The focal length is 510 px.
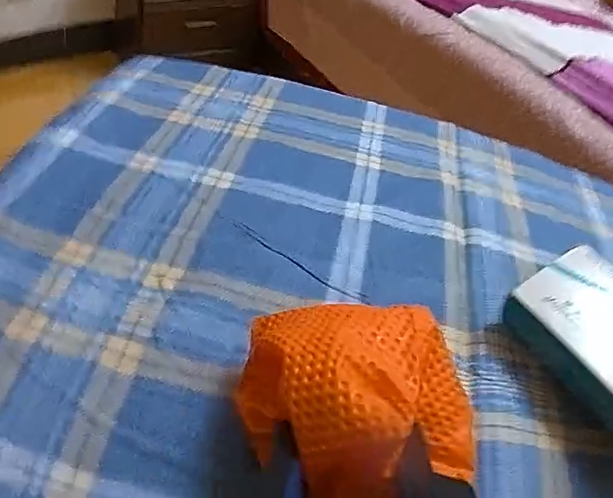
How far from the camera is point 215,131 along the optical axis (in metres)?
0.264

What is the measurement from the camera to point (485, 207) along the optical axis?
0.259m

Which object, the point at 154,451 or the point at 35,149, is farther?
the point at 35,149

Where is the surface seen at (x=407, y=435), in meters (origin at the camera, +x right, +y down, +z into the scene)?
(0.022, 0.041, 0.105)

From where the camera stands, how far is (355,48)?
1180 millimetres

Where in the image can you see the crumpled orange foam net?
[358,400]

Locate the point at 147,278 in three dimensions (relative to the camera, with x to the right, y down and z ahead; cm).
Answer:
(-5.9, 1.0, 18.1)

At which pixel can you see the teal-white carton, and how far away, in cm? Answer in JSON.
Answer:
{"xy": [581, 338], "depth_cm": 16.2}

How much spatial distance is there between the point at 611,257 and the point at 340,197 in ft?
0.535

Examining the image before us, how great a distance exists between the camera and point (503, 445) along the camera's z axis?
15.3 centimetres

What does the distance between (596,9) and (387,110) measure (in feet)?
6.793

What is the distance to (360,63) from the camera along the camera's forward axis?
117.4cm

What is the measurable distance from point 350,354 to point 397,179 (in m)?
0.164

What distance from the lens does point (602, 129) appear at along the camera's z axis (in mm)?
732

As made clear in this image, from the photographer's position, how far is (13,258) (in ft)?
0.570

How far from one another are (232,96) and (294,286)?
155 mm

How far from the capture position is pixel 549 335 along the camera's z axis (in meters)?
0.169

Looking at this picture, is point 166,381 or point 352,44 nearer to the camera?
point 166,381
